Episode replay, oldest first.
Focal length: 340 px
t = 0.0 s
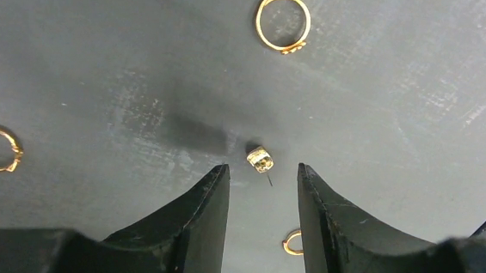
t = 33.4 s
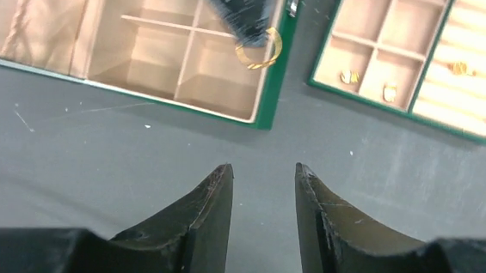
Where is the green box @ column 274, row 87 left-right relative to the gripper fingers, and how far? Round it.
From here, 1 centimetre to the right.
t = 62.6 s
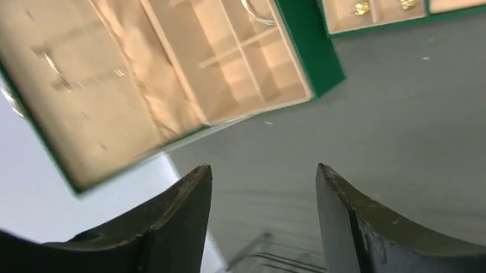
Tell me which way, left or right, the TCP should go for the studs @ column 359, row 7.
Right, no doubt.
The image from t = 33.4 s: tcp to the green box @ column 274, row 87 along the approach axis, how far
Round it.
Roughly 14 centimetres.
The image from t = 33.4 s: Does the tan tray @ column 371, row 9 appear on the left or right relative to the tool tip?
Right, I think.
